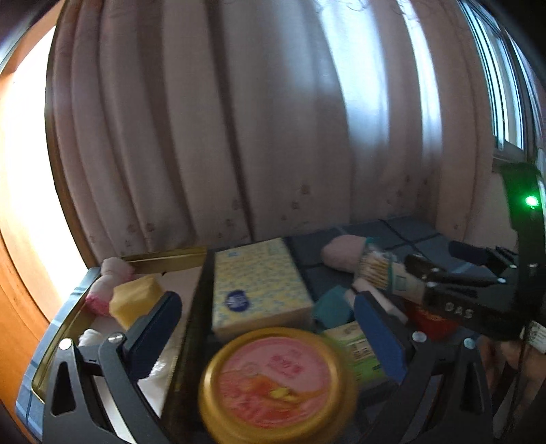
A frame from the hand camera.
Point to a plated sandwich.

plated sandwich not visible

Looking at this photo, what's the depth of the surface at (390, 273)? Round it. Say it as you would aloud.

eight inches

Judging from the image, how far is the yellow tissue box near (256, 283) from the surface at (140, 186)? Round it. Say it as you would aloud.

ten inches

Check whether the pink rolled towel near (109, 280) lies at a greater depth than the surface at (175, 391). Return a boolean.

true

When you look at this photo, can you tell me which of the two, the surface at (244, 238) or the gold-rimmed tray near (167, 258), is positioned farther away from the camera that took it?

the surface at (244, 238)

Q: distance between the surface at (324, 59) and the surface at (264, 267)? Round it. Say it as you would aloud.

thirteen inches

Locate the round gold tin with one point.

(278, 386)

